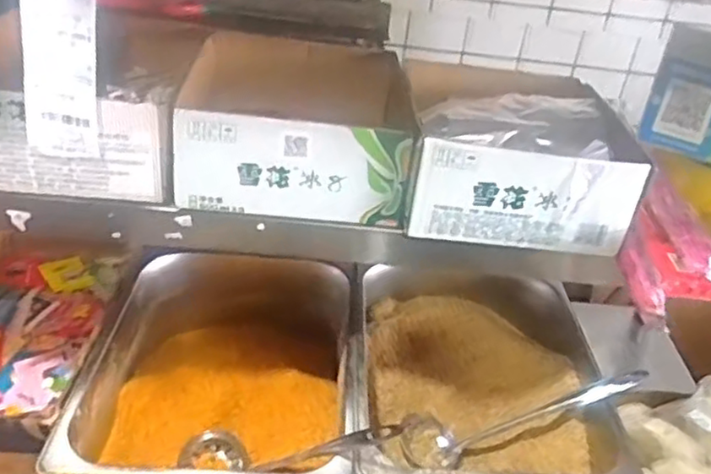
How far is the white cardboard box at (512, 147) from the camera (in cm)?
69.4
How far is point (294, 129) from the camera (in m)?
0.64
